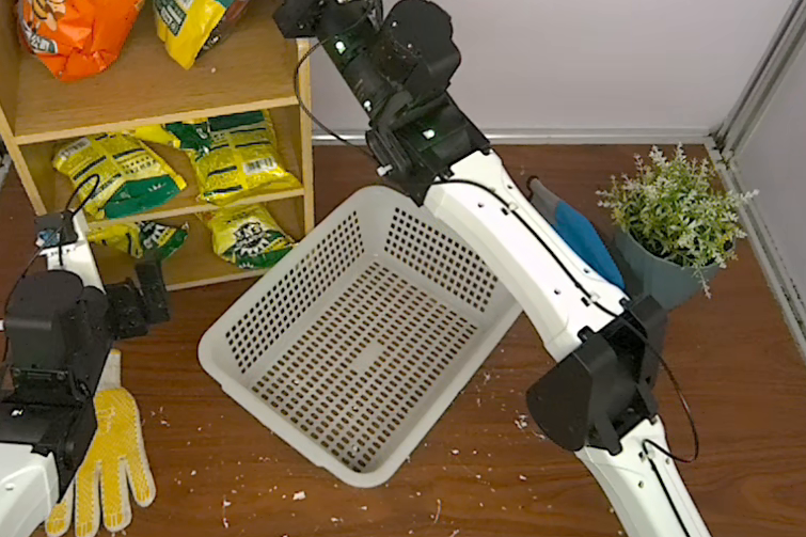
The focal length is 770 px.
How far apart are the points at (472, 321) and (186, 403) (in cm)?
38.2
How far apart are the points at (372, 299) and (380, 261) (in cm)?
6.4
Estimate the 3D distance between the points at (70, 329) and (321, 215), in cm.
42.7
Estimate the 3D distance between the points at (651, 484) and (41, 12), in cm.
72.3
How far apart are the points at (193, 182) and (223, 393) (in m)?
0.26
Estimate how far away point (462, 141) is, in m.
0.68
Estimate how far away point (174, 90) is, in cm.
83.9
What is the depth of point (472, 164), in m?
0.67
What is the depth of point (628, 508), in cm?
65.0
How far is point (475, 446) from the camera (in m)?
0.91
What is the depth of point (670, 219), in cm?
91.4
